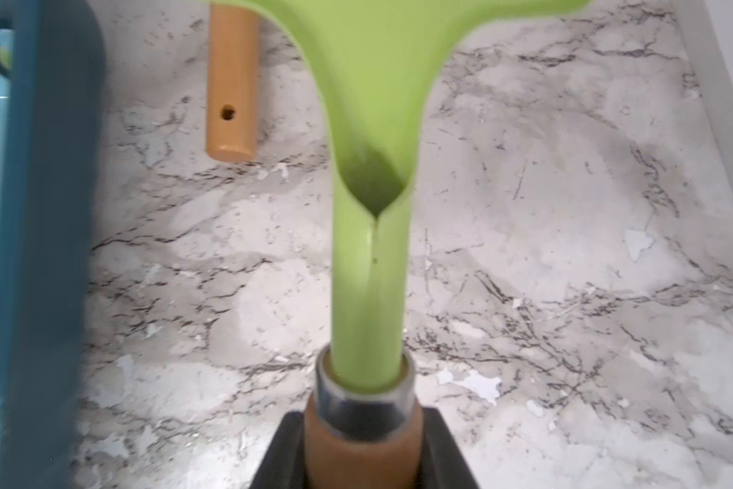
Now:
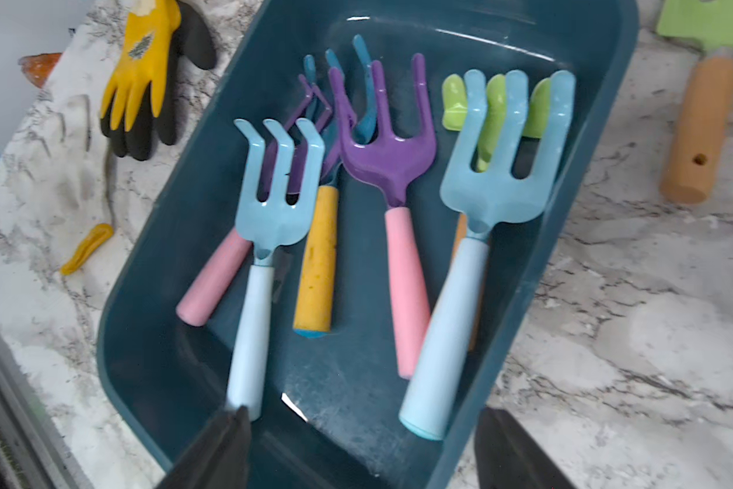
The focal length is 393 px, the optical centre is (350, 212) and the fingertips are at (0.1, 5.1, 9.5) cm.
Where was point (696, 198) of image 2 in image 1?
[243, 157]
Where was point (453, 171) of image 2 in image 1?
out of view
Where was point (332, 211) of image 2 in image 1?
out of view
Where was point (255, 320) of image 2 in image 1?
out of view
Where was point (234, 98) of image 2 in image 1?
out of view
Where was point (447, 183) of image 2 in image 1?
out of view
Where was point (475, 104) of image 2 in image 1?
out of view
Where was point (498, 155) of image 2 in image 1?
out of view
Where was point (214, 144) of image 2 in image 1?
out of view
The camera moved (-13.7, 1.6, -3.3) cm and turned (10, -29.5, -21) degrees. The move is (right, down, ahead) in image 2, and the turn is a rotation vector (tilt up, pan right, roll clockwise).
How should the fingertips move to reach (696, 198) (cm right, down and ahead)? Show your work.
In image 1: (243, 157)
Lens distortion: small
With the camera's turn undone = (243, 157) rotated by (-10, 29.5, 21) degrees = (460, 229)
Disparity in x = 460 - 696 = -236 px
Pixels from centre = 460 - 350 = 110 px
Depth = (focal length * move right - pixels from centre * move ahead) / disparity = (393 * (-13.7) - 110 * (-3.3)) / (-236) = (-5384.1 - (-363)) / (-236) = -5021.1 / (-236) = 21.3 cm
Right of the camera = (x - centre x) * depth / focal length = (696 - 350) * 21.3 / 393 = 18.8 cm
Down from the camera = (y - centre y) * depth / focal length = (198 - 212) * 21.3 / 393 = -0.8 cm
Offset = (right, down, depth) - fingertips = (18.8, -0.8, 21.3) - (0.1, 5.1, 9.5) = (18.7, -5.9, 11.8) cm
Between the fingers? no
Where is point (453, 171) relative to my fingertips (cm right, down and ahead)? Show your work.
In image 1: out of view, so can't triangulate
Depth ~ 26.2 cm
Right of the camera ~ 6.9 cm
Down from the camera ~ -2.5 cm
Offset = (right, down, depth) - fingertips = (6.9, -2.5, 26.2) - (0.1, 5.1, 9.5) = (6.8, -7.6, 16.7) cm
Between the fingers? no
